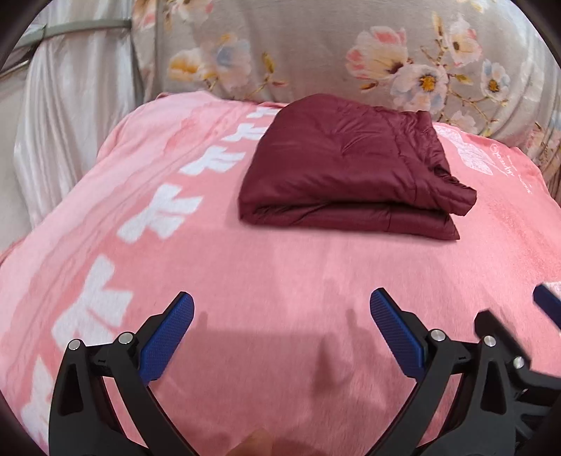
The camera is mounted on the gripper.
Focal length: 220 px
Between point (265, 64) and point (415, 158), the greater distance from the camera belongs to point (265, 64).
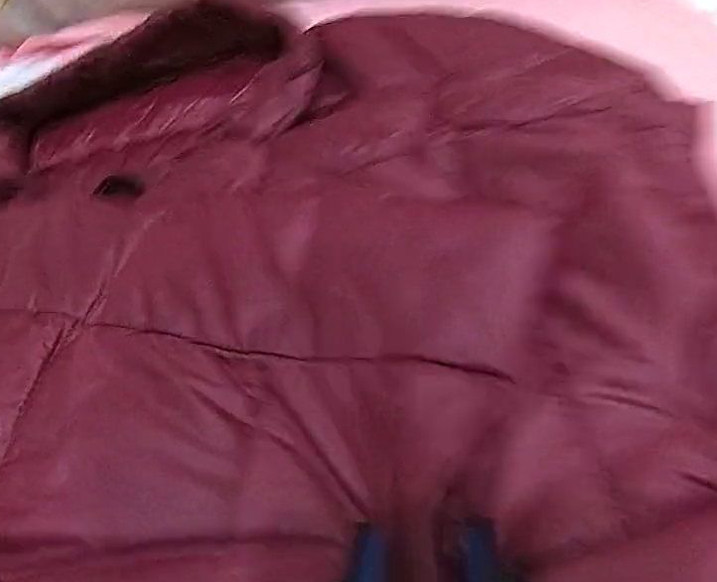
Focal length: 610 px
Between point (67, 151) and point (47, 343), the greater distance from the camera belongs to point (67, 151).
